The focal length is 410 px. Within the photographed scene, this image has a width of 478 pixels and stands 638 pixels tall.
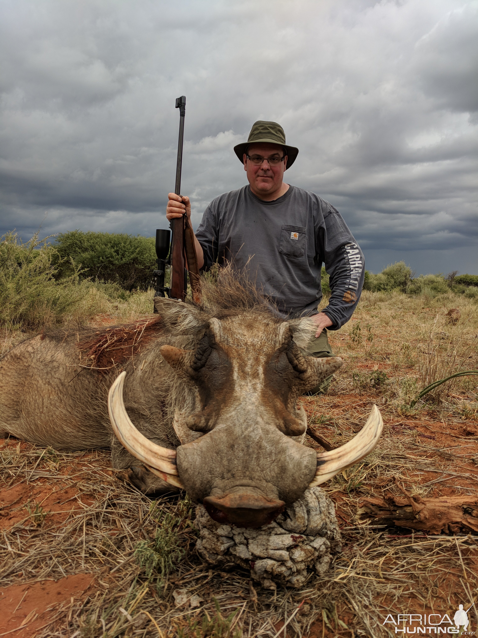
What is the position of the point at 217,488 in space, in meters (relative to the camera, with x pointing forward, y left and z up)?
(1.37, 0.07, -0.57)

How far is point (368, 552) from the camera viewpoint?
1.79 m

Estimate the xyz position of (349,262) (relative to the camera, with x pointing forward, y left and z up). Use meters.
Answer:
(4.14, -1.12, 0.58)

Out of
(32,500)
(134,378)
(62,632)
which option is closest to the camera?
(62,632)

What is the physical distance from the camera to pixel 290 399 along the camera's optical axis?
190 cm

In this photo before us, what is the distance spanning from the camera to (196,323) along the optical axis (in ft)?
7.49

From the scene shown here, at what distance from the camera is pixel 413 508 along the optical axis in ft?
6.13

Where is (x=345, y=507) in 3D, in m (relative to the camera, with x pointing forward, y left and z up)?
(2.17, -0.57, -1.00)

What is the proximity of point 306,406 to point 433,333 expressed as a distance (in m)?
2.23

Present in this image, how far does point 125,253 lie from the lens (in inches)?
683

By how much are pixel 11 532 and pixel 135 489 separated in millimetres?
635

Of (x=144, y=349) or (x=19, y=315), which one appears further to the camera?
(x=19, y=315)

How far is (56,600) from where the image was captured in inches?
60.5

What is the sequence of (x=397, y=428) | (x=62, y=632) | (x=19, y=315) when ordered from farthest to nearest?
(x=19, y=315)
(x=397, y=428)
(x=62, y=632)

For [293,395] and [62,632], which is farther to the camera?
[293,395]

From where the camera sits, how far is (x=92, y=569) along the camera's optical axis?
171 centimetres

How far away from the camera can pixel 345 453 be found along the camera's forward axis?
60.7 inches

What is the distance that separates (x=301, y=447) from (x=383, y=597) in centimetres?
66

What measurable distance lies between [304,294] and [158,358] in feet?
7.07

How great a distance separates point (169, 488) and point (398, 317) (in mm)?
9615

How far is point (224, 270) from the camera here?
9.54ft

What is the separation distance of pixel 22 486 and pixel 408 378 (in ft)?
12.3

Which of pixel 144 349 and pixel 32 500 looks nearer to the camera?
pixel 32 500
